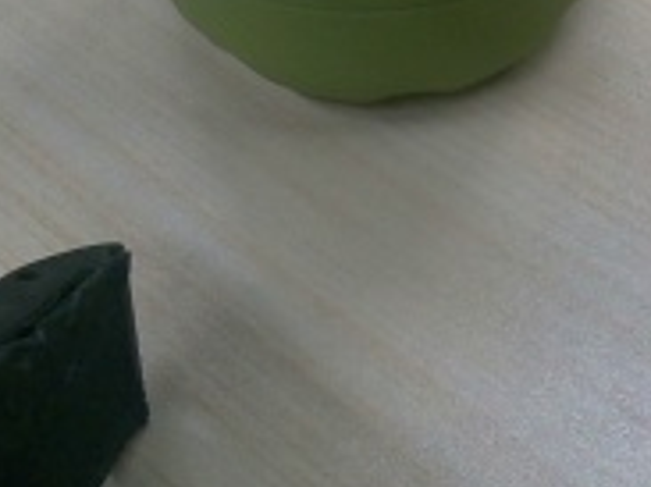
Would you say the spot at (x=1, y=19) or the spot at (x=517, y=357) is farther from the camera? Answer in a sentence.
It's the spot at (x=1, y=19).
Kindly provide the distance between the spot at (x=517, y=357) and the spot at (x=1, y=19). Give it in cm. Tell me briefly.
10.0 centimeters or so.
Judging from the image, how far is the spot at (x=268, y=215) from the spot at (x=272, y=442)? Give it in cm. Tell me briefly.
Just about 3.2 centimeters.
How far away does the spot at (x=268, y=215) sit from the point where this was shot? Give it in cm. Answer in a sentence.
The depth is 11.2 centimeters.
What's the depth of the spot at (x=272, y=442) in this frame? Give it in cm. Tell me briefly.
About 9.9 centimeters from the camera.
Check: the spot at (x=279, y=314) nearer than 6 centimeters to camera?
Nope
Looking at this photo, what's the depth of the spot at (x=168, y=396)? Give it in cm. Tell me briefly.
Roughly 10.3 centimeters from the viewpoint.
From this vantage point, how far off is the spot at (x=37, y=307)? Give it in cm. Tell me briefly.
7.3 centimeters.
